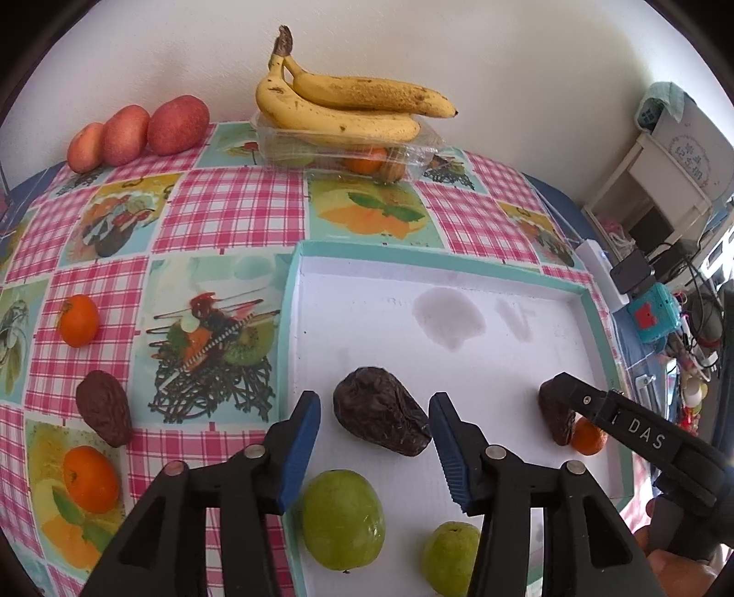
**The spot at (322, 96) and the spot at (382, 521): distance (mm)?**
316 millimetres or so.

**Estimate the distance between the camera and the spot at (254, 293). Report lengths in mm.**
It's 168 millimetres away.

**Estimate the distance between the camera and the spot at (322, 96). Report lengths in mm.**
It's roughly 197 millimetres from the lens.

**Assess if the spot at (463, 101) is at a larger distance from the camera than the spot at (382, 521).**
yes

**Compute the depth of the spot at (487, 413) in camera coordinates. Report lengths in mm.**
168 millimetres, roughly.

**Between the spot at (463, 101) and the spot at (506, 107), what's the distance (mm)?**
Close to 77 millimetres.

